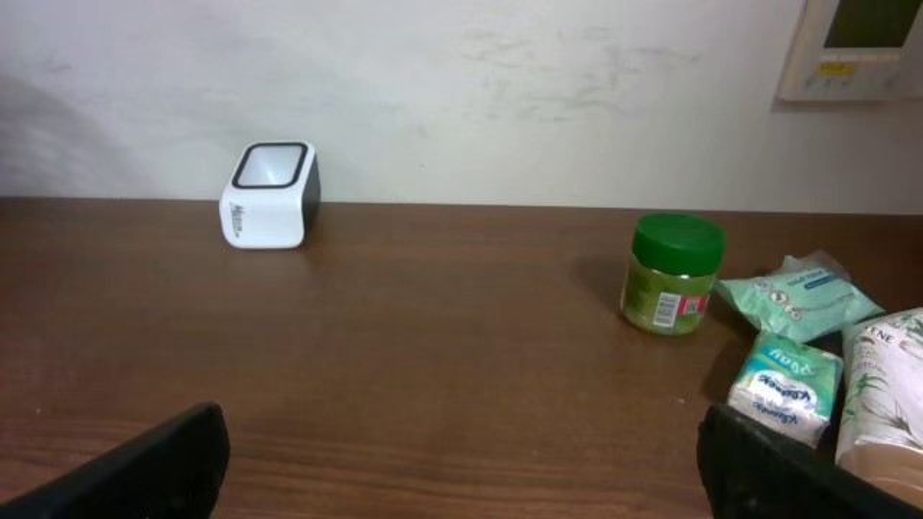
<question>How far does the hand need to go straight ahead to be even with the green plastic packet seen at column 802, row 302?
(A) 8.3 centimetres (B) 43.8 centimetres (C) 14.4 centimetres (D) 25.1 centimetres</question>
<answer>D</answer>
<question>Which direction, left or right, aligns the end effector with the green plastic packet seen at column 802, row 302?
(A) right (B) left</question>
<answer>A</answer>
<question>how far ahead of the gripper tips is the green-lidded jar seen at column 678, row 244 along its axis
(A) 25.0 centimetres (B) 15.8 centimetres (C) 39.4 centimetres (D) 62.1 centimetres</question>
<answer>A</answer>
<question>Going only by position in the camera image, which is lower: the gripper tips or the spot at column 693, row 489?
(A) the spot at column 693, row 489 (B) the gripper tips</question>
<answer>A</answer>
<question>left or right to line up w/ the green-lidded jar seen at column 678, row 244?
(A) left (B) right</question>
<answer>B</answer>
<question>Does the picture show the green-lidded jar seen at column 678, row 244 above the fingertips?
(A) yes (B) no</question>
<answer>A</answer>
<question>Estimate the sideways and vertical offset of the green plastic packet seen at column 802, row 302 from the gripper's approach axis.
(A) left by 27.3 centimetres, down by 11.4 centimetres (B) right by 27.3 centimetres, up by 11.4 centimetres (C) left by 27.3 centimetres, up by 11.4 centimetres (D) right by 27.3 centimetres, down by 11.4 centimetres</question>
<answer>D</answer>
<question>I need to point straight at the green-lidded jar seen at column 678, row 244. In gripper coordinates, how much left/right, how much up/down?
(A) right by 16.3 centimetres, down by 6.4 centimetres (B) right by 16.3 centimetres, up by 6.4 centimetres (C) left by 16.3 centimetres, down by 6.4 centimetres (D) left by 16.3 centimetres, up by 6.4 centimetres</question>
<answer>A</answer>
